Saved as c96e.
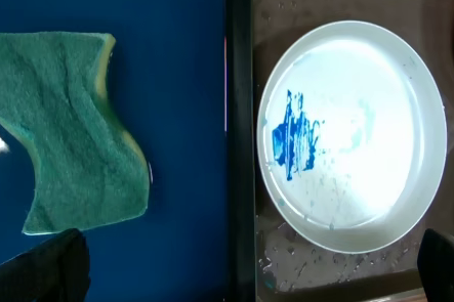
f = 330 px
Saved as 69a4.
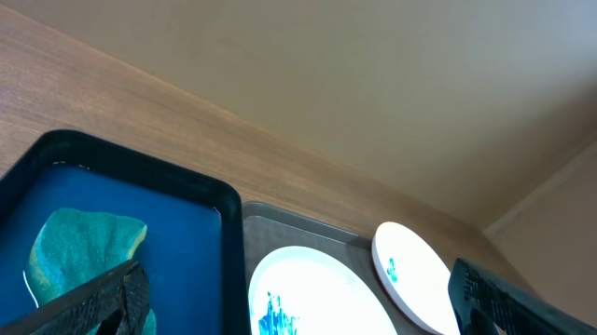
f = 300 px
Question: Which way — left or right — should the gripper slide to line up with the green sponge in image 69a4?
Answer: Left

